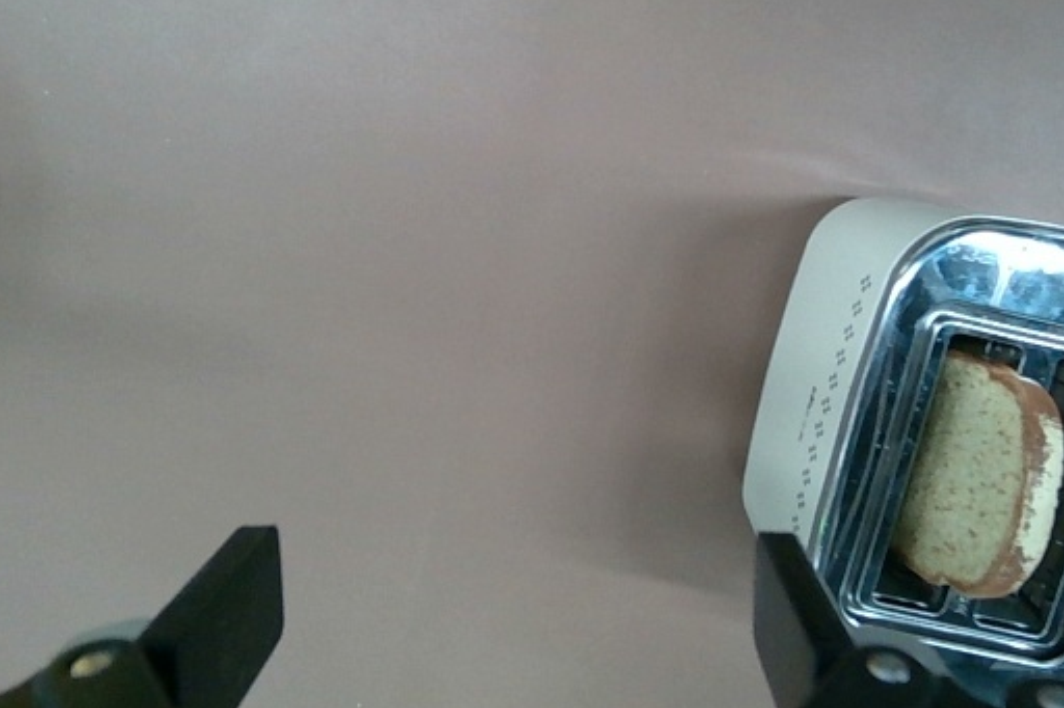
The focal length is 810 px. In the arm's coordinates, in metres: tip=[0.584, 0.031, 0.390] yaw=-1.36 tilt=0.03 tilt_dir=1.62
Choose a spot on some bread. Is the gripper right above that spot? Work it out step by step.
Bread: at (973, 532)
Where the gripper would land: (574, 280)
Gap right in the picture ≈ 0.181 m
Gap up in the picture ≈ -0.086 m
Picture right, in the arm's axes = (cos(yaw), sin(yaw)) = (cos(-1.36), sin(-1.36)) = (0.209, -0.978)
Picture up, in the arm's axes = (-sin(yaw), cos(yaw)) = (0.978, 0.209)
Move = gap right * picture right + gap up * picture up = 0.181 * (0.209, -0.978) + (-0.086) * (0.978, 0.209) = (-0.046, -0.195) m
Goal = tip + move = (0.584, 0.031) + (-0.046, -0.195) = (0.538, -0.164) m
Distance to move = sqrt((-0.046)^2 + (-0.195)^2) = 0.200 m
Lined up (within 0.02 m)? 0.200 >= 0.02, so no
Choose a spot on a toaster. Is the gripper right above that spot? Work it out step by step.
Toaster: at (902, 283)
Where the gripper would land: (574, 280)
Gap right in the picture ≈ 0.157 m
Gap up in the picture ≈ 0.023 m
Picture right, in the arm's axes = (cos(yaw), sin(yaw)) = (cos(-1.36), sin(-1.36)) = (0.209, -0.978)
Picture up, in the arm's axes = (-sin(yaw), cos(yaw)) = (0.978, 0.209)
Move = gap right * picture right + gap up * picture up = 0.157 * (0.209, -0.978) + 0.023 * (0.978, 0.209) = (0.055, -0.149) m
Goal = tip + move = (0.584, 0.031) + (0.055, -0.149) = (0.639, -0.118) m
Distance to move = sqrt(0.055^2 + (-0.149)^2) = 0.159 m
Lined up (within 0.02 m)? 0.159 >= 0.02, so no
